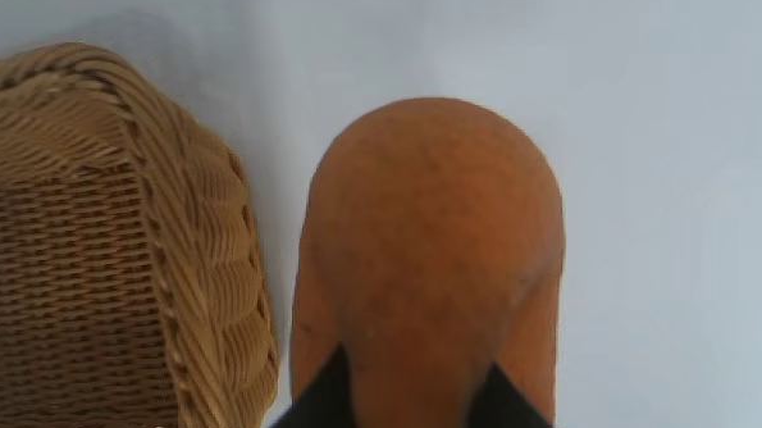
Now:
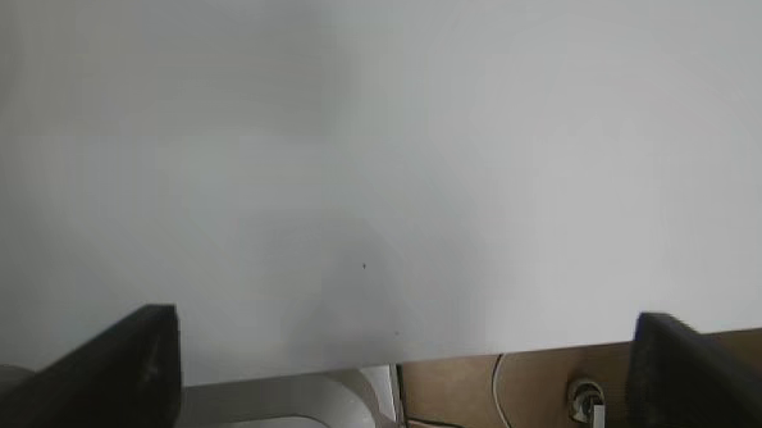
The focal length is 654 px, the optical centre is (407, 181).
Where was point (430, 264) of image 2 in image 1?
out of view
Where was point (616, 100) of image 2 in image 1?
out of view
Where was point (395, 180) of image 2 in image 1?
out of view
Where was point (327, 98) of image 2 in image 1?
out of view
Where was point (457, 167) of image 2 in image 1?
out of view
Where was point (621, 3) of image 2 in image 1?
out of view
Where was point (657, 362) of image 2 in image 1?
on the gripper
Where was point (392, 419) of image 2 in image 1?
out of view
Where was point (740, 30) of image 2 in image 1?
out of view
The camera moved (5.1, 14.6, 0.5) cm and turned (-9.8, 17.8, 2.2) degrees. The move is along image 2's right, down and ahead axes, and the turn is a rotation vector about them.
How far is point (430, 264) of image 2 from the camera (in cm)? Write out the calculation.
In image 1: out of view, so can't triangulate
Estimated depth ≈ 33.2 cm
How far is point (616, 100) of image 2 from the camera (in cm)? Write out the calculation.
In image 1: out of view, so can't triangulate
Estimated depth ≈ 31.8 cm
